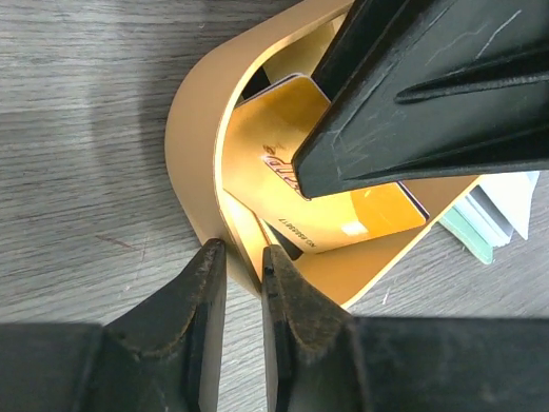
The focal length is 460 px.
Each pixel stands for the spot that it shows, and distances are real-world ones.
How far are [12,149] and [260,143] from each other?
76 millimetres

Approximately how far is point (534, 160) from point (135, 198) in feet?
0.40

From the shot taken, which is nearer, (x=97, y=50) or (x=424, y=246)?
(x=97, y=50)

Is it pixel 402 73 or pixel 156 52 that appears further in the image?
pixel 156 52

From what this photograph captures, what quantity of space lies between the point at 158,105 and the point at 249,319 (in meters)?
0.10

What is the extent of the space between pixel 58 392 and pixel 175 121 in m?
0.12

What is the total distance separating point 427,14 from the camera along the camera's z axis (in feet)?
0.33

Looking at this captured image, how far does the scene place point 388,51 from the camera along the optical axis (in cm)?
10.5

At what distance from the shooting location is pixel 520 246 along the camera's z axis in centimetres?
36.2

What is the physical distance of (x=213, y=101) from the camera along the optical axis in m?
0.13

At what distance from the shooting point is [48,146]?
0.14 m

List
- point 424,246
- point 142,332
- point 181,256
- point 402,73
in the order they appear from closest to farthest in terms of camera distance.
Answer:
point 142,332, point 402,73, point 181,256, point 424,246

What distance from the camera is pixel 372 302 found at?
260 mm

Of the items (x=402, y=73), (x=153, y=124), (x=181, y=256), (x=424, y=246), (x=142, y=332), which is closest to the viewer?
(x=142, y=332)

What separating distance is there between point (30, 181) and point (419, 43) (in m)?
0.12

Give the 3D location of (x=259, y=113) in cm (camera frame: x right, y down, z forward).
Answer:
(-0.5, -3.0, 14.5)

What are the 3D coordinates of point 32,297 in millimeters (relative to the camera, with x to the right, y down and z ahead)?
(-78, 30, 143)

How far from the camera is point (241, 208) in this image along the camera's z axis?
0.556ft

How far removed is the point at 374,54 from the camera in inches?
4.29

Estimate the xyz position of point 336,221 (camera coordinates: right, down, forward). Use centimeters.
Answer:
(2.3, 0.6, 17.4)

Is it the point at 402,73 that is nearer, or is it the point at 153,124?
the point at 402,73

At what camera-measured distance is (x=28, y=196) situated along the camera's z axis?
135mm

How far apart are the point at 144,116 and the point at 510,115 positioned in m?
0.11
